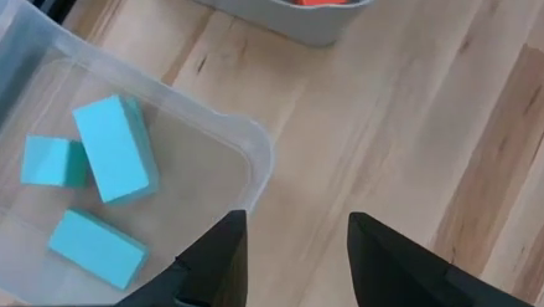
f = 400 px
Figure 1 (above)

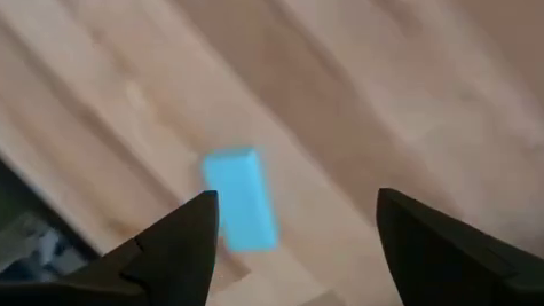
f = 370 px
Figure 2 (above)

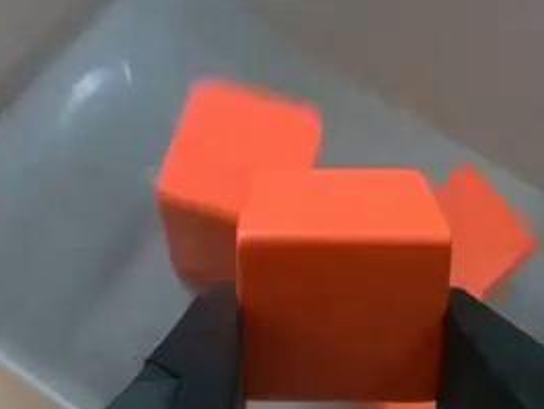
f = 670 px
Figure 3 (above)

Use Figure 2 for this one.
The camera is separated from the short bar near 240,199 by 22.1 centimeters.
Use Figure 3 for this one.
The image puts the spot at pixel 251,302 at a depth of 9.3 centimeters.
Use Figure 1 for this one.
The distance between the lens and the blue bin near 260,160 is 28.8 centimeters.
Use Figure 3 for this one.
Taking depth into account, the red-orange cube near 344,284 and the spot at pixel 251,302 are 1.3 centimeters apart.
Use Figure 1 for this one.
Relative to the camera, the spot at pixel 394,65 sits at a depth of 30.3 centimeters.
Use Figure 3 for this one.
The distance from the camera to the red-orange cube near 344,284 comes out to 9.1 centimeters.
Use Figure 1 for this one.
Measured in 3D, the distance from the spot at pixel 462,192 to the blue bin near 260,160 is 15.0 centimeters.
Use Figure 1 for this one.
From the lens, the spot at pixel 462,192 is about 29.2 centimeters away.
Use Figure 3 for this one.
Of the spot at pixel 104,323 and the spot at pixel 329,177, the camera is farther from the spot at pixel 104,323.
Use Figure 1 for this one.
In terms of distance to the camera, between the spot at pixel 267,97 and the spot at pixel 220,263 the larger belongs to the spot at pixel 267,97.
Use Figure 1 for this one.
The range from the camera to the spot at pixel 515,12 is 31.1 centimeters.
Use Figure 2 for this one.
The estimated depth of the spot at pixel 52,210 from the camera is 27.6 centimeters.
